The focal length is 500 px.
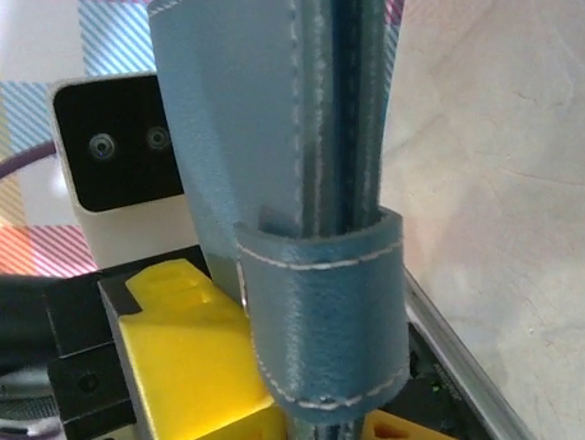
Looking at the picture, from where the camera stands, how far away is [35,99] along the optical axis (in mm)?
571

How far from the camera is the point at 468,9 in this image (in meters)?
0.42

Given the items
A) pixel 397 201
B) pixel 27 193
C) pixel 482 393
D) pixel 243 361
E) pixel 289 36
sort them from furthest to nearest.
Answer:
pixel 27 193, pixel 397 201, pixel 482 393, pixel 243 361, pixel 289 36

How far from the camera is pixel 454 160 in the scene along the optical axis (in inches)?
17.60

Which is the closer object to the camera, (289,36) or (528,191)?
(289,36)

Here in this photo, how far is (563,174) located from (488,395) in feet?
0.63

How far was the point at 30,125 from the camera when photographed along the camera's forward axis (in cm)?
58.2

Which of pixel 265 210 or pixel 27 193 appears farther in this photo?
pixel 27 193

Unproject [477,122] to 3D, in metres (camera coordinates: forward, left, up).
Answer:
(0.411, -0.152, 0.080)

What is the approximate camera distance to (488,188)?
0.40m

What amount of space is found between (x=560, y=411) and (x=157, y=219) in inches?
11.47

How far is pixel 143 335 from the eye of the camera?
0.358 ft

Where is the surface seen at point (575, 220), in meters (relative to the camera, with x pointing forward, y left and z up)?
(0.305, -0.176, 0.000)

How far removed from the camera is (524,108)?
35.3 cm

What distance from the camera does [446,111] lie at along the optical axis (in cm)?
45.9

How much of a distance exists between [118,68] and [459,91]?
371 mm

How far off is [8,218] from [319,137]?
66.7 cm

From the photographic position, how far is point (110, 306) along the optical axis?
123 millimetres

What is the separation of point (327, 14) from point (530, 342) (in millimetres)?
357

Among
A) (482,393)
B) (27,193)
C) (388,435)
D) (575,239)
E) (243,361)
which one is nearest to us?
(388,435)

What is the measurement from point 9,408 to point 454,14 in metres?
0.44

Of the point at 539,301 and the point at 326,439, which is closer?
the point at 326,439

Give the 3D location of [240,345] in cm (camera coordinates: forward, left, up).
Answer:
(10.3, 1.1, -2.6)
